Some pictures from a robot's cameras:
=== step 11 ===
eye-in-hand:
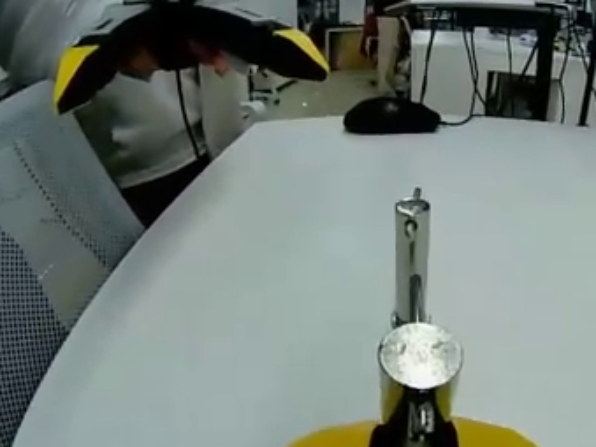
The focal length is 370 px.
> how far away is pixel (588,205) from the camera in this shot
It's 22.9 centimetres away.
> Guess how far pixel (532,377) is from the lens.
Close to 12.3 centimetres.
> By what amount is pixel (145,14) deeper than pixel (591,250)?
That's about 3.6 centimetres.
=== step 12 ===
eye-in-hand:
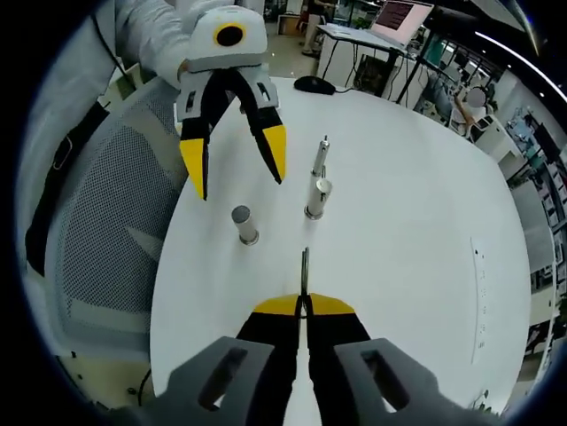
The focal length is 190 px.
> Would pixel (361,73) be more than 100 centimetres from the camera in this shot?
Yes.
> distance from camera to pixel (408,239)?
I'd say 26.2 centimetres.
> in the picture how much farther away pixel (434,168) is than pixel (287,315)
Roughly 27.4 centimetres farther from the camera.
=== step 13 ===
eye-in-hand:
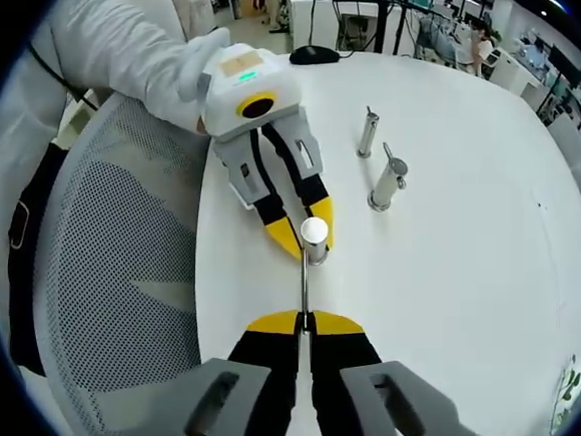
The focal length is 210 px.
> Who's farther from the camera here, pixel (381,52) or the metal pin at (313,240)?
The more distant is pixel (381,52).
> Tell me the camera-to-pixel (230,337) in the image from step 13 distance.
Estimated at 17.5 centimetres.
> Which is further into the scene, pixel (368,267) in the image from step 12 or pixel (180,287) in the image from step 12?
pixel (368,267) in the image from step 12
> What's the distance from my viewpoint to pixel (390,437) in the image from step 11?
9.3 centimetres, roughly.
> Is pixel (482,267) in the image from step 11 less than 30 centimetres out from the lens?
Yes.
